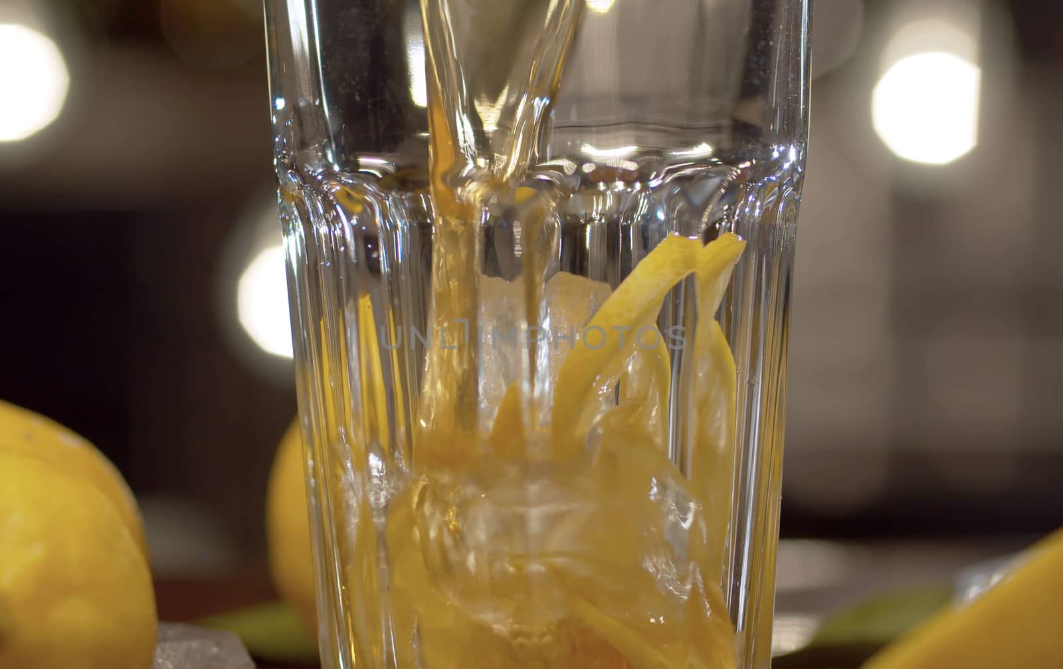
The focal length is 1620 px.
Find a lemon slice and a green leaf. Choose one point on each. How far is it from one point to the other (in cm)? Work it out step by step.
Lemon slice: pixel (630, 318), depth: about 23.6 cm
Green leaf: pixel (882, 617), depth: about 32.2 cm
Gap across the image: about 8.1 cm
Depth gap = 32.2 - 23.6 = 8.6 cm
Straight-line distance = sqrt(gap across the image^2 + depth gap^2) = sqrt(8.1^2 + 8.6^2) = 11.8 cm
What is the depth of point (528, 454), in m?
0.237
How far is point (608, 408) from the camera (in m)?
0.240
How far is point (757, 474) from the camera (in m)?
0.255
